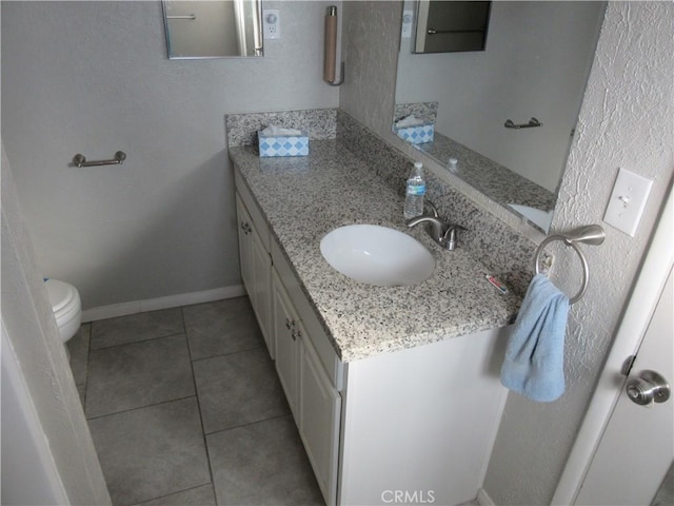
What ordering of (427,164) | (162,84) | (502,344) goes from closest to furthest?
(502,344) → (427,164) → (162,84)

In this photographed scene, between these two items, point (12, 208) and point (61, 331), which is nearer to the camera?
point (12, 208)

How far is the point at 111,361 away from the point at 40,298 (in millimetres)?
1609

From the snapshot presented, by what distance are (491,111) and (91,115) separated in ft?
5.06

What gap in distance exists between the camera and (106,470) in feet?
5.96

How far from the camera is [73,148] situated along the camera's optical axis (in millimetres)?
2111

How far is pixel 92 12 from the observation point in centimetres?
191

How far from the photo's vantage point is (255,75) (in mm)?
2219

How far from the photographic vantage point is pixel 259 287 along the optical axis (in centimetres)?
218

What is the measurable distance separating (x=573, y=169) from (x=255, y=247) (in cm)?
130

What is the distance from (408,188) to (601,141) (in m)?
0.67

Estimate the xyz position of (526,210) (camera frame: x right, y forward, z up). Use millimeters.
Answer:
(484, 1324, 109)

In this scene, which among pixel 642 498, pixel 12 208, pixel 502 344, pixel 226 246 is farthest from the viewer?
pixel 226 246

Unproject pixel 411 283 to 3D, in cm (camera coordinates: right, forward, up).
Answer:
(23, 160, -9)

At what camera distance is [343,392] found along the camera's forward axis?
1.26m

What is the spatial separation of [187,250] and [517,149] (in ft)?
5.51

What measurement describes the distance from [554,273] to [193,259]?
71.7 inches

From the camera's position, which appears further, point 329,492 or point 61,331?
point 61,331

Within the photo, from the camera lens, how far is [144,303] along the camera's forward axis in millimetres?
2598

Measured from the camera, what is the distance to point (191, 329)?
98.7 inches

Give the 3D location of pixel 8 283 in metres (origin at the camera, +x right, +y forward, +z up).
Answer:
(-0.46, 0.72, -0.04)

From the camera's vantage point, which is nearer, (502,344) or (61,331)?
(502,344)

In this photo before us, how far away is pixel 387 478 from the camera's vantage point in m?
1.48
